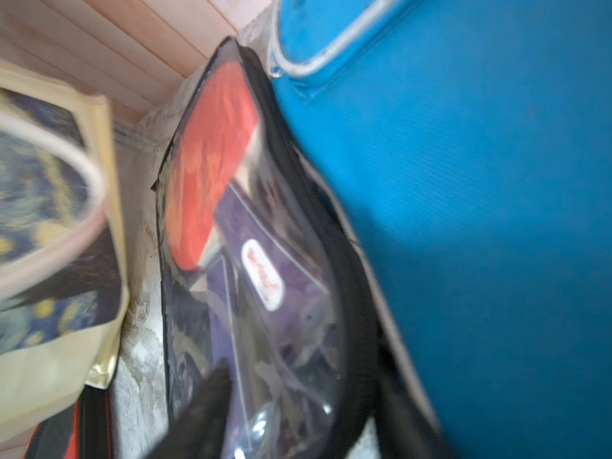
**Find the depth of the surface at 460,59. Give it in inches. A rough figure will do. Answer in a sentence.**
The estimated depth of the surface at 460,59 from the camera is 3 in.

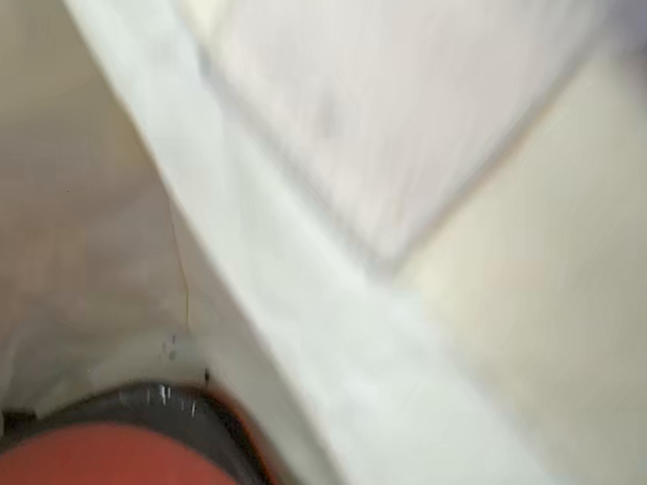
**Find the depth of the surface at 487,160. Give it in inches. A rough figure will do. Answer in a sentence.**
The estimated depth of the surface at 487,160 from the camera is 3 in.

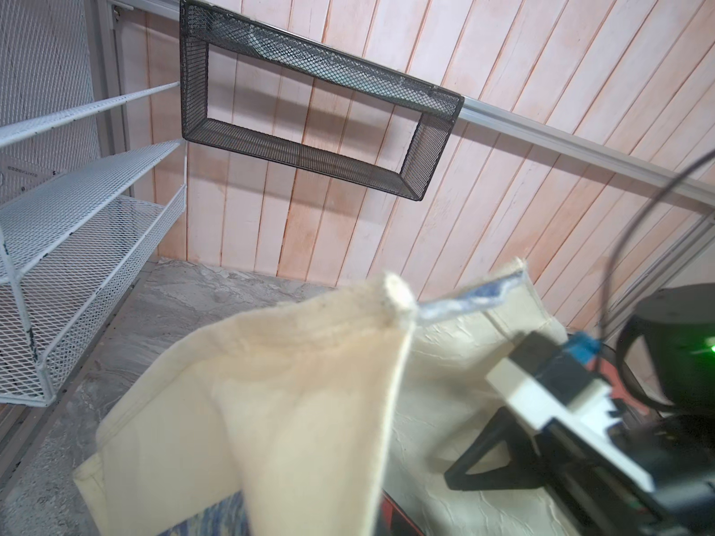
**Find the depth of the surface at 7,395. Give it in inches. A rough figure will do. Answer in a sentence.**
The estimated depth of the surface at 7,395 from the camera is 7 in.

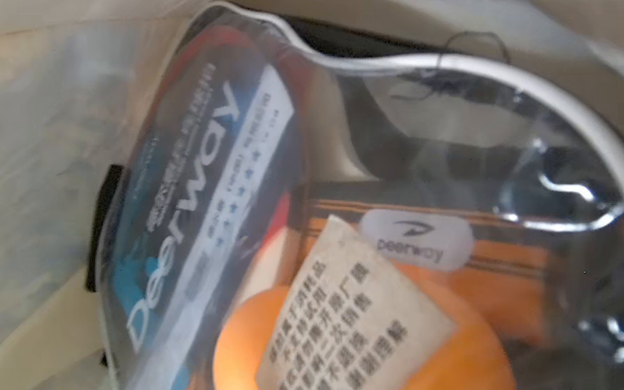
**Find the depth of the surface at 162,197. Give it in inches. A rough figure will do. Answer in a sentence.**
The estimated depth of the surface at 162,197 from the camera is 7 in.

